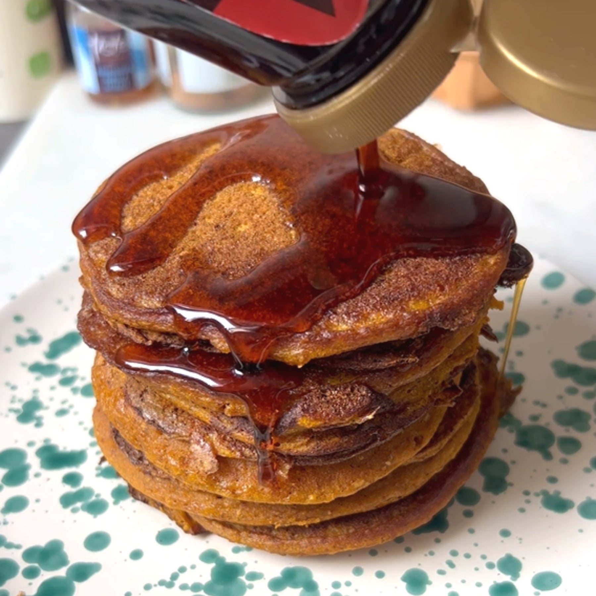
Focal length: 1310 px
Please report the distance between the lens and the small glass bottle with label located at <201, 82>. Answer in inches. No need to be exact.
22in.
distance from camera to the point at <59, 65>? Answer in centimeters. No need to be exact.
61cm.
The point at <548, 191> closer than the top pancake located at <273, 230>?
No.
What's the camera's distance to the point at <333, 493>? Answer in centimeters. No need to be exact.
32cm.
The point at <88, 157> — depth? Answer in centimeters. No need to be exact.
55cm.
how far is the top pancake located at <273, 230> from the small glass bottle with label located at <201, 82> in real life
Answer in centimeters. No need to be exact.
26cm.
